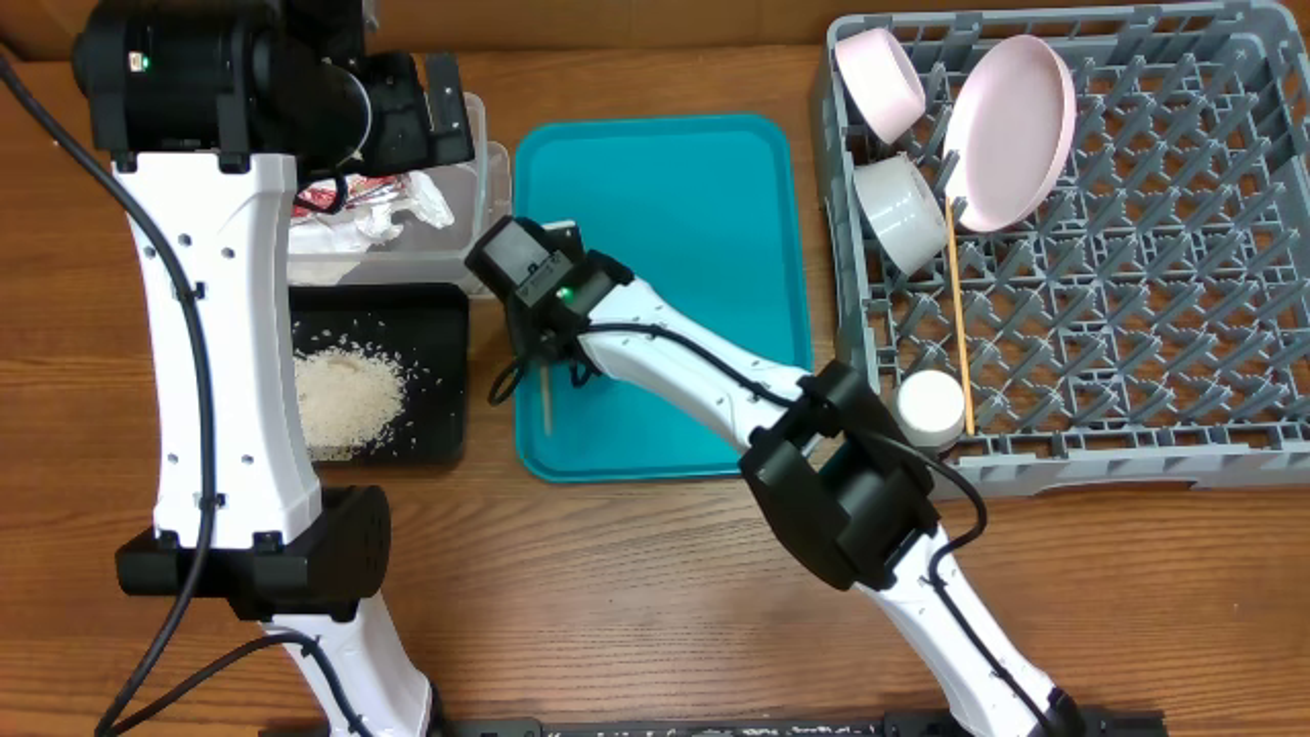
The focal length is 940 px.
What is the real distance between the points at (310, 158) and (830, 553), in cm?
37.6
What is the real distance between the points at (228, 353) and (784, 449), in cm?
29.9
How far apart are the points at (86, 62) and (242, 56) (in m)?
0.065
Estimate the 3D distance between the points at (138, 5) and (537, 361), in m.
0.503
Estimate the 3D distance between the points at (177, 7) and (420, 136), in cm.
18.1
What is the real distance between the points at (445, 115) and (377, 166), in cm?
5.3
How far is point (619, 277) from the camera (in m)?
0.677
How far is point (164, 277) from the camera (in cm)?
40.3
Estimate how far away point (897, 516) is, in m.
0.581
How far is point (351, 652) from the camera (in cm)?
55.6
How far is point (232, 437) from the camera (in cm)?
41.7
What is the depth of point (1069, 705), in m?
0.676
